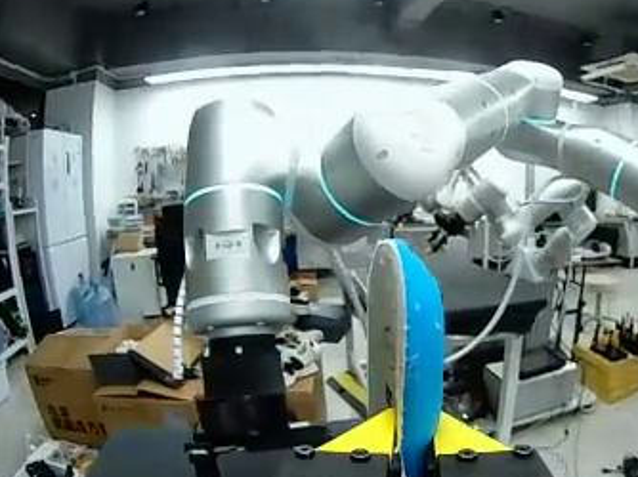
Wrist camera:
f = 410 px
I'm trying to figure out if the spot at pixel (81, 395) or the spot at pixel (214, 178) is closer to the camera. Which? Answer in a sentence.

The closer one is the spot at pixel (214, 178).

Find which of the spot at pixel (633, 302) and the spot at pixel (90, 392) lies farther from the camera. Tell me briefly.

The spot at pixel (633, 302), I'd say.

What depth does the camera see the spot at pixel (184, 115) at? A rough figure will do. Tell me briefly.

Estimated at 4.6 m.

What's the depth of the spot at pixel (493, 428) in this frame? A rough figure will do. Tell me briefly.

Maybe 1.5 m.

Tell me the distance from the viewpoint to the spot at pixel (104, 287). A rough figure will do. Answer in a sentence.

It's 3.5 m away.

